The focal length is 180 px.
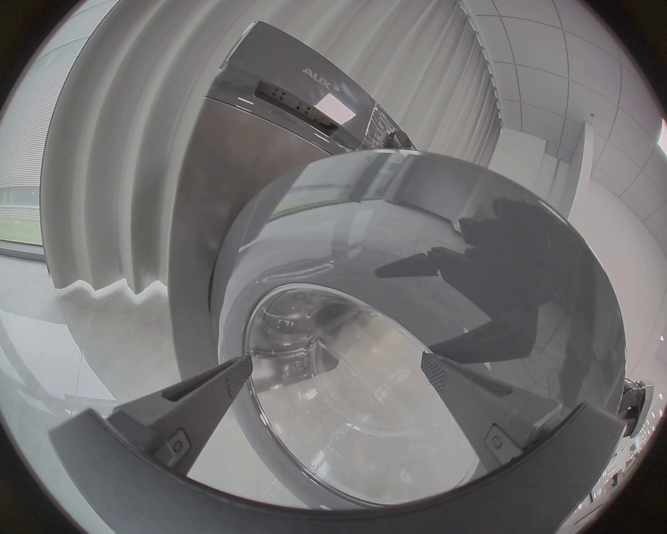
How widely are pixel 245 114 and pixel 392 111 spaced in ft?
3.320

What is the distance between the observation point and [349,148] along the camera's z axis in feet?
0.806

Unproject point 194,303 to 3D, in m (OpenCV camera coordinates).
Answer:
(-0.225, 0.061, 0.246)

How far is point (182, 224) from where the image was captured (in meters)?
0.186

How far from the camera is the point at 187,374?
1.009 feet

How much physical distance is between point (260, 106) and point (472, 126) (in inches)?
84.23

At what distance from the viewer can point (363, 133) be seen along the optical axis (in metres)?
0.236

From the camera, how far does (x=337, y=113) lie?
200 mm

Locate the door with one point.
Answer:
(416, 279)

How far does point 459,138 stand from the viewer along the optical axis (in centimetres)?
117.6

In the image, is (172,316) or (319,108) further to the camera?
(172,316)

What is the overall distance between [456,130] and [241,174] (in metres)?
1.800

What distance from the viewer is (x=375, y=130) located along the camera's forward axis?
0.803 ft

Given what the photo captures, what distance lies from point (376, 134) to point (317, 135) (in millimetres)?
107

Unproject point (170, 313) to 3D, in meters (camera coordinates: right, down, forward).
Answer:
(-0.267, 0.077, 0.229)

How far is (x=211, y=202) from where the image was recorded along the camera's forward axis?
194 mm

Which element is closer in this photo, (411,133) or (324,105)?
(324,105)
